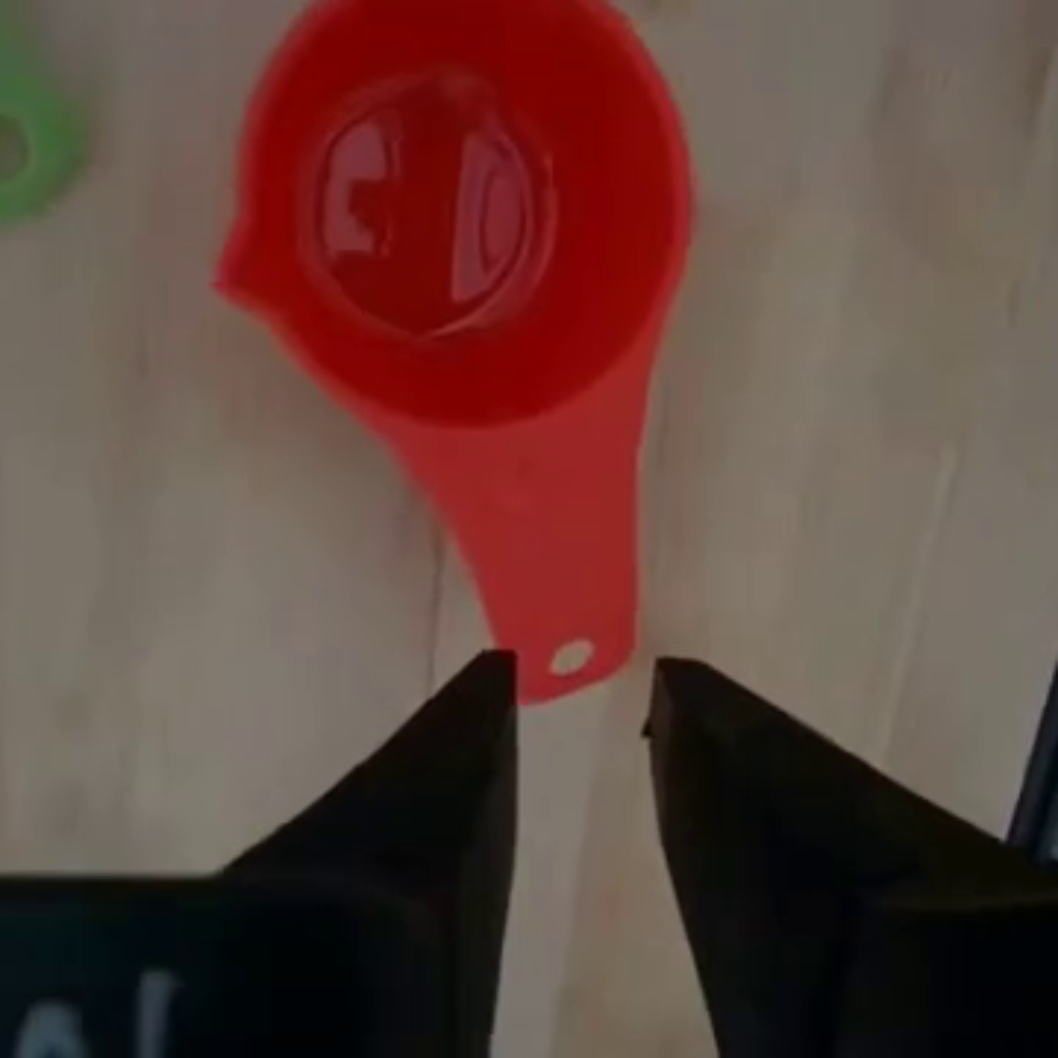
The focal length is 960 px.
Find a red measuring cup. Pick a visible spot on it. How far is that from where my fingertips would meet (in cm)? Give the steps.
Where the fingertips would meet: pixel (599, 706), depth ≈ 11.0 cm
Red measuring cup: pixel (456, 251), depth ≈ 19.6 cm
Ahead = object depth − fingertip depth = 19.6 − 11.0 = 8.6 cm
Right of the fingertips ≈ -2.1 cm
Down from the fingertips ≈ -7.8 cm
Total distance = √(ahead² + right² + down²) = √(8.6² + (-2.1)² + (-7.8)²) = 11.8 cm
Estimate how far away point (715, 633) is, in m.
0.25
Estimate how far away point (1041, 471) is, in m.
0.27
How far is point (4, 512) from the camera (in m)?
0.19
